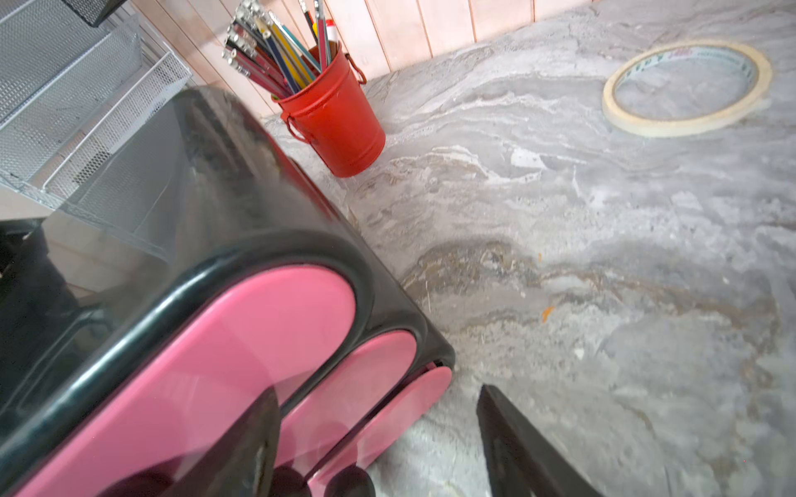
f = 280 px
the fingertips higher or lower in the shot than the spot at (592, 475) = higher
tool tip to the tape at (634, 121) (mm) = 275
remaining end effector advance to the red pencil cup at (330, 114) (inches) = 10.9
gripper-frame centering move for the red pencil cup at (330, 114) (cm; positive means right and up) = (-6.1, 7.1)
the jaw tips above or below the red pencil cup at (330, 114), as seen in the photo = below
